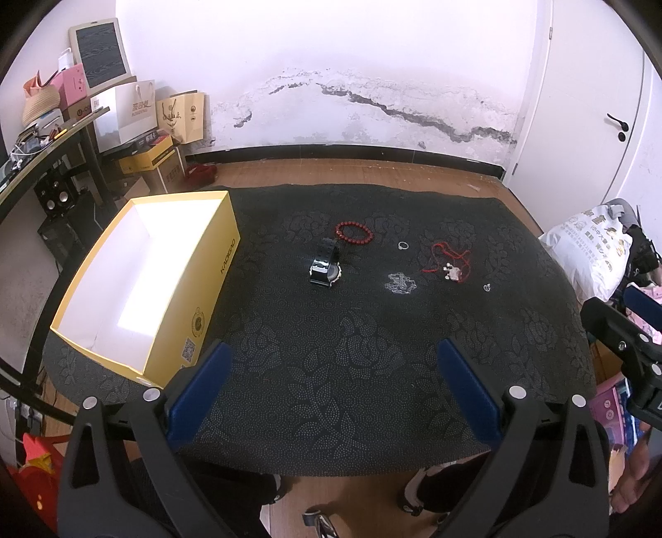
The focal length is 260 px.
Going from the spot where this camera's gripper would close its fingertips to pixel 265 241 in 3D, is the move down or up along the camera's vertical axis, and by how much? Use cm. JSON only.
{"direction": "up", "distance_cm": 8.3}

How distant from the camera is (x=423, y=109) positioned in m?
1.35

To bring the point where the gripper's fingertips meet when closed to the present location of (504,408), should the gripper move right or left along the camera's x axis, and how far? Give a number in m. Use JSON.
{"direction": "right", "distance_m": 0.057}

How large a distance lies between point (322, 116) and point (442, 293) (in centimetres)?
146.5

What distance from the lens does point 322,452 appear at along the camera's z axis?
237 mm

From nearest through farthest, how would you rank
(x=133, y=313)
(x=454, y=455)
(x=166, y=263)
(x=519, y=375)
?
(x=454, y=455) → (x=519, y=375) → (x=133, y=313) → (x=166, y=263)

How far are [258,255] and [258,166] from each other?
1.37 metres

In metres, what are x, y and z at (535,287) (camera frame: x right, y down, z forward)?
(0.424, 0.040, 0.401)

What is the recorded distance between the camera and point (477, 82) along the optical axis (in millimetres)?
1138

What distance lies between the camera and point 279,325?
347mm

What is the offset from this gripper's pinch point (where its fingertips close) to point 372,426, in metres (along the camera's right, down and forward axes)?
(0.049, 0.156, 0.129)

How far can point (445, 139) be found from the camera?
150.5cm

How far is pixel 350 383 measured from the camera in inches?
11.66

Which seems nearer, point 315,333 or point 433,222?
point 315,333

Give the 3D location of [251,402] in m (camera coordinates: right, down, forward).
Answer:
(-0.100, 0.168, 0.272)

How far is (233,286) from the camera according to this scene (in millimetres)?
390

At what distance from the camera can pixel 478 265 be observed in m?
0.43

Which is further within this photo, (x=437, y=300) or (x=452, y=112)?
(x=452, y=112)

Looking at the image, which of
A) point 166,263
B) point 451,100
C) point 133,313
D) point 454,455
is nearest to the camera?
point 454,455

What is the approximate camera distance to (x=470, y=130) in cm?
142.3

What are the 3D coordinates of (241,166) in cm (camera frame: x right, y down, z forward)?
(-62.7, -70.4, 157.6)

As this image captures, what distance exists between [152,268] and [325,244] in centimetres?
33.9

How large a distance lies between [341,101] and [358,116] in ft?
0.49

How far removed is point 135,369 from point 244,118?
1.67 m

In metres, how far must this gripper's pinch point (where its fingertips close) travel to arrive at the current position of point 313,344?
0.21

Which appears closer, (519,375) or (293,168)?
(519,375)

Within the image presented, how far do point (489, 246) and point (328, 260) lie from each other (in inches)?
14.50
